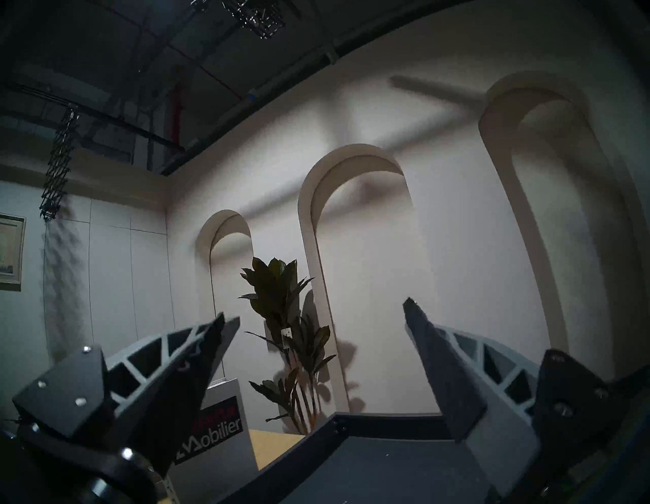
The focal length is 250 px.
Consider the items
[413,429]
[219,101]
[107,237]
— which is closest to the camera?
[413,429]

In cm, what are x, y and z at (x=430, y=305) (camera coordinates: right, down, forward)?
(68.9, 33.1, 152.2)

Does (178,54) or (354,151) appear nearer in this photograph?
(354,151)

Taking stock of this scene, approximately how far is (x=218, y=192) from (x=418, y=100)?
1.875 metres

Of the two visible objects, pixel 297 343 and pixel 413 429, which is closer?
pixel 413 429

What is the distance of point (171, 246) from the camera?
2.597 meters

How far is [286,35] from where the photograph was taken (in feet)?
7.812

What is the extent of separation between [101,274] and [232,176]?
4.868 feet

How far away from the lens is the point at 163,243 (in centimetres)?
257.0

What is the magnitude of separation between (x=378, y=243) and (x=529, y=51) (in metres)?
1.652

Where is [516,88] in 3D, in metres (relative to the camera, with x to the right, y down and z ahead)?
(1.308, -1.103, 1.346)

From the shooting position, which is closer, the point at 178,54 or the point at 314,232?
the point at 314,232

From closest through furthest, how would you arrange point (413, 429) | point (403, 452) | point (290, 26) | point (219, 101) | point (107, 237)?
1. point (403, 452)
2. point (413, 429)
3. point (107, 237)
4. point (290, 26)
5. point (219, 101)

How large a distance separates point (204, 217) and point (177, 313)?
40.66 inches

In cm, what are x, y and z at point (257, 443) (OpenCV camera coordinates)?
(-19.7, 58.3, 68.5)

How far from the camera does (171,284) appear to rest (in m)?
2.525

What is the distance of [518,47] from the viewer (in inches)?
46.56

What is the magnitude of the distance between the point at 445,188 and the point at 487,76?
79.8 centimetres

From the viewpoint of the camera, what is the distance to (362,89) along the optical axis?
1703 millimetres

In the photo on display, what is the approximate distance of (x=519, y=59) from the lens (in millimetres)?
1184

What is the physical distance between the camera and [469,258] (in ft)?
4.213

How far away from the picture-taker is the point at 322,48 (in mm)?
1825

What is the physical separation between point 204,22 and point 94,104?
6.516 ft
